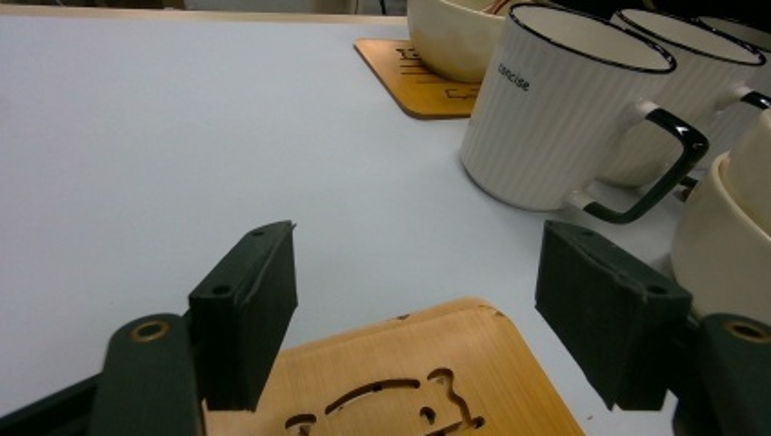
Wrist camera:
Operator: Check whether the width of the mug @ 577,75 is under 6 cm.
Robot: No
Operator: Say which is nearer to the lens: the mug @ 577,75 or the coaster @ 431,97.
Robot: The mug
